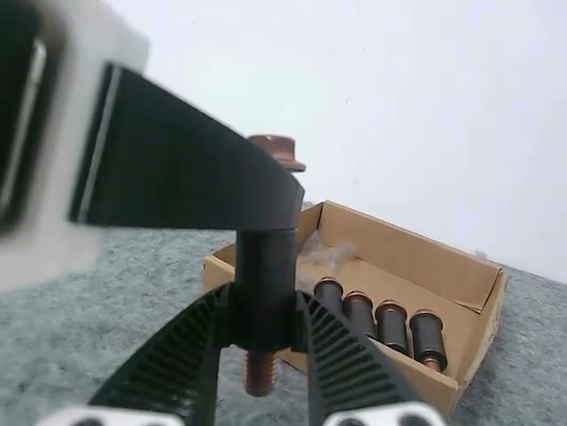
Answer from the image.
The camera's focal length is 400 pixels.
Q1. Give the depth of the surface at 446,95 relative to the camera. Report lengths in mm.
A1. The camera is 417 mm from the surface at 446,95.

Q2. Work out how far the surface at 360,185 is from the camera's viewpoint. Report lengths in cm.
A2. About 48.9 cm.

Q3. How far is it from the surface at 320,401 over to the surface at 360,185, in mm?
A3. Estimated: 419 mm.

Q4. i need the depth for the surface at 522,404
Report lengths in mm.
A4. 235 mm.

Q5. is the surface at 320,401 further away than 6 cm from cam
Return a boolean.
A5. true

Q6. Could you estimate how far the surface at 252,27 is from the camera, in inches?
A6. It's roughly 19.1 in from the lens.

